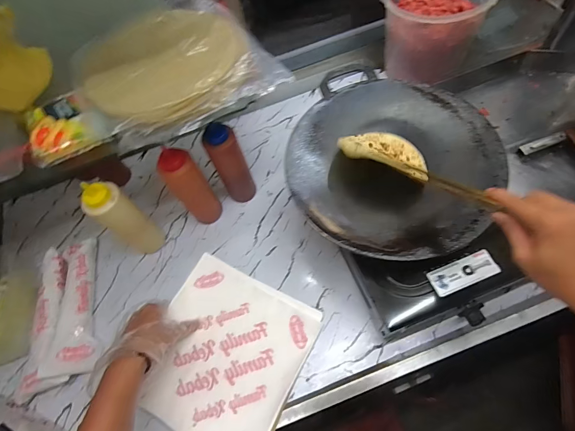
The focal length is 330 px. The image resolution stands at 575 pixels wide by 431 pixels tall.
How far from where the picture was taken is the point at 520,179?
58.5 cm

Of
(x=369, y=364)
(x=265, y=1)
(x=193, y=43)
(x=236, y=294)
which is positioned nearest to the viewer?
(x=193, y=43)

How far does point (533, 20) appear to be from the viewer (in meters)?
0.838

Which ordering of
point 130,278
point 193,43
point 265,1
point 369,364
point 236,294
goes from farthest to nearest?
point 265,1, point 130,278, point 236,294, point 369,364, point 193,43

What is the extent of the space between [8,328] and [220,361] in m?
0.420

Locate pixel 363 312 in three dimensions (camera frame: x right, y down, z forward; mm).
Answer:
(128, 165, 559)

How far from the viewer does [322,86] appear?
605 mm

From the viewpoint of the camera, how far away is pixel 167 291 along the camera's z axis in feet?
2.068

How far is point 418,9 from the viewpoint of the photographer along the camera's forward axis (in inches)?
26.68

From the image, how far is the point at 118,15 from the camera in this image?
0.572 meters

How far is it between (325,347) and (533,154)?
513 millimetres

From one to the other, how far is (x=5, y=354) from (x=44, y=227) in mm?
255

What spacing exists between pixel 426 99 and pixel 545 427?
5.331 ft

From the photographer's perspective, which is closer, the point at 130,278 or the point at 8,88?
the point at 8,88

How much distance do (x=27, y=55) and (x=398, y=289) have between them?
647 mm

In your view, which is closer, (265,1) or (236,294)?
(236,294)

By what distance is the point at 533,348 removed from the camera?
1.431 metres

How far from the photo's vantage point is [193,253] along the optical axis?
25.97 inches

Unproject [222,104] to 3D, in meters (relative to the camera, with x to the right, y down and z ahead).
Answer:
(-0.087, -0.148, 0.446)

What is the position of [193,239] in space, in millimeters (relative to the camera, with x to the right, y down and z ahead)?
(-190, 49, 677)

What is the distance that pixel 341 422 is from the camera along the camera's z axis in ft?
3.008

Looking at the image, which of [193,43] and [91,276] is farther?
[91,276]

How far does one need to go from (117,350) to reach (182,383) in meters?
0.137
